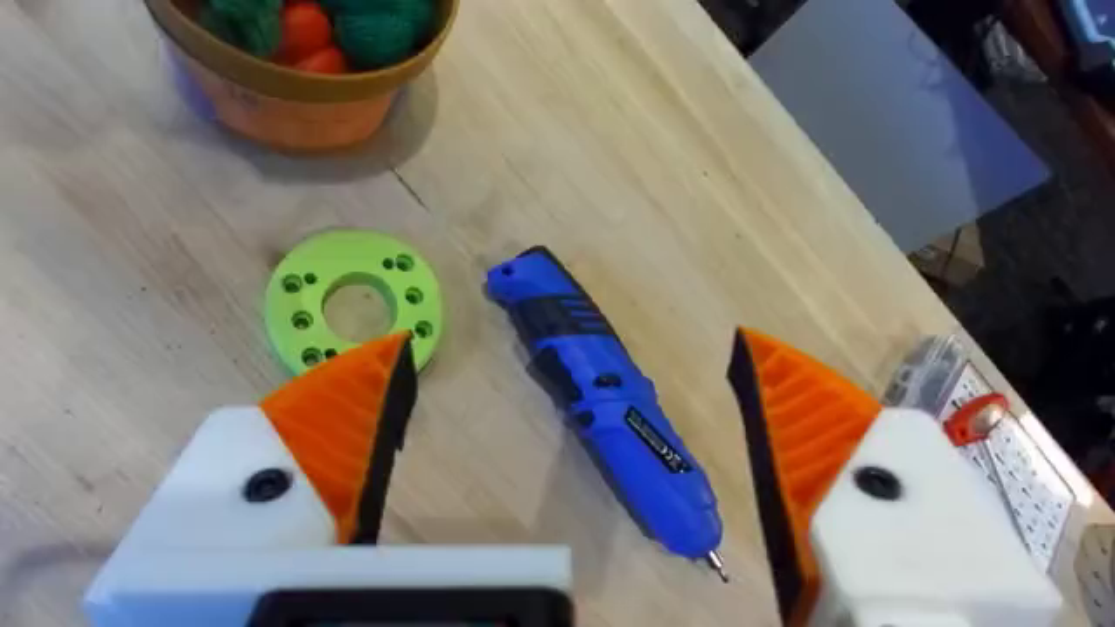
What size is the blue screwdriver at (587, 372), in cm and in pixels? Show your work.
Real span ≈ 20.3 cm
Edge pixels: (509, 260), (713, 553)
Span in pixels = sqrt((713 - 509)^2 + (553 - 260)^2) = 357 px
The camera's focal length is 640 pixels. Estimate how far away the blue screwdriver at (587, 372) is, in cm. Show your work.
Depth = focal length * real span / span in pixels = 640 * 20.3 / 357 = 36.4 cm
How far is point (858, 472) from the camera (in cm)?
12.1
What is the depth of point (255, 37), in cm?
27.3
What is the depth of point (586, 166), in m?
0.441
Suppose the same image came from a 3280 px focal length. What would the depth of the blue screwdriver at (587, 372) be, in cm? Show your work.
Depth = focal length * real span / span in pixels = 3280 * 20.3 / 357 = 186.5 cm
